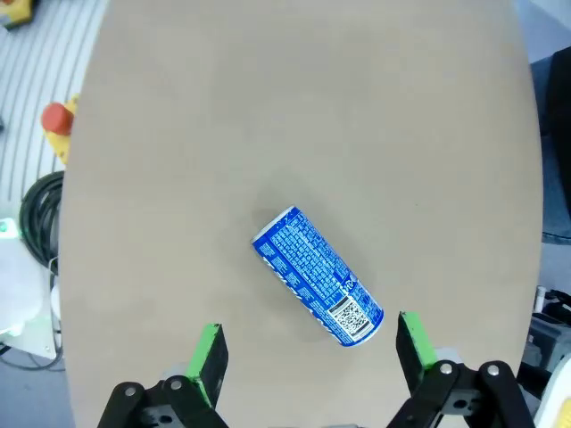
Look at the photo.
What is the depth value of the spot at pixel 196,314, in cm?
28.7 centimetres.
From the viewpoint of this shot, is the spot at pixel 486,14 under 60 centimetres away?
Yes.
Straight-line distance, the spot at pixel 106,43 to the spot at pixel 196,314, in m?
0.301 metres.
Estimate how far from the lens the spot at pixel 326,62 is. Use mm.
285 millimetres.
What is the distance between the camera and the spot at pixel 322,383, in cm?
29.4 centimetres.
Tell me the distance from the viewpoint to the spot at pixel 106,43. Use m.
0.279 metres.
